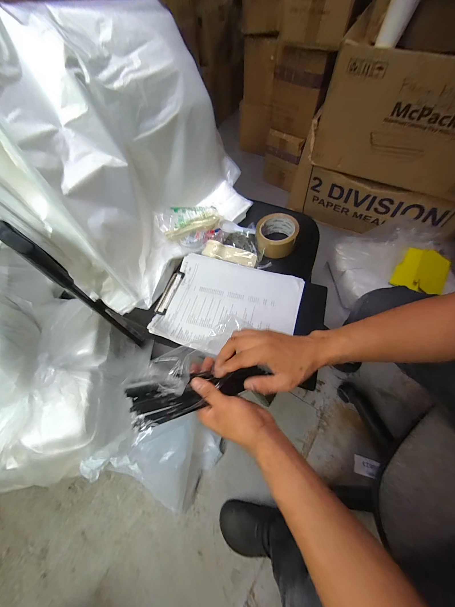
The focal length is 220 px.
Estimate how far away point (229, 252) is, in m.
0.537
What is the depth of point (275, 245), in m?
0.504
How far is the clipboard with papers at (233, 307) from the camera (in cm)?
46.8
